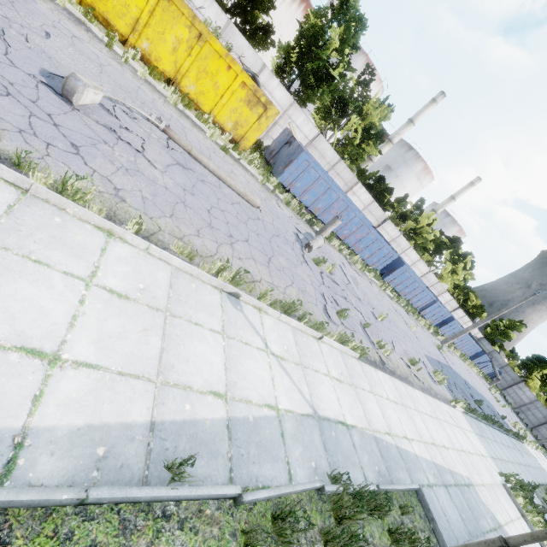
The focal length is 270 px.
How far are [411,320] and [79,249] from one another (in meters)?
22.9

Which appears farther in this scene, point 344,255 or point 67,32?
point 344,255

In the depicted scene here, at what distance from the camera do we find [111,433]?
8.09 feet

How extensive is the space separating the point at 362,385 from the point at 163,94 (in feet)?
39.3

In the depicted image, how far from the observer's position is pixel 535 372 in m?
48.6

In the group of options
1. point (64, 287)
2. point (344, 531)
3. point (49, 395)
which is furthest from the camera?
point (344, 531)

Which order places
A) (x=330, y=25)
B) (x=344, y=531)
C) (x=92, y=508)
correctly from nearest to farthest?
(x=92, y=508) < (x=344, y=531) < (x=330, y=25)

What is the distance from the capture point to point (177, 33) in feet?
34.0

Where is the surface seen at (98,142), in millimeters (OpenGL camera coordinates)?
(-3313, 2487, -5184)

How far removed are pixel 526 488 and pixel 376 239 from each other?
14.9m

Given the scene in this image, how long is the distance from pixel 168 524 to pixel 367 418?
16.5 ft

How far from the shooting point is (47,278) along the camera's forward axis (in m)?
2.91

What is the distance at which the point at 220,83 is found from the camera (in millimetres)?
11625

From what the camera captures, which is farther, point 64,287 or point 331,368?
point 331,368

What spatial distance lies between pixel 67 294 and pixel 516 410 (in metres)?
60.5

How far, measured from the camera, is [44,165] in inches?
151

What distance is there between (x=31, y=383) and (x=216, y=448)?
6.34ft

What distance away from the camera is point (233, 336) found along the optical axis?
455cm

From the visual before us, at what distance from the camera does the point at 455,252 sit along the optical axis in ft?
126

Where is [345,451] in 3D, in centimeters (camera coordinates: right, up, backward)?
(127, -315, -483)

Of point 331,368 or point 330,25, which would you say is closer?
point 331,368

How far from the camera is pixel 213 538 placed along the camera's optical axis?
2.54m

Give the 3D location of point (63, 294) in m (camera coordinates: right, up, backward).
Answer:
(-2.25, -0.22, -2.93)
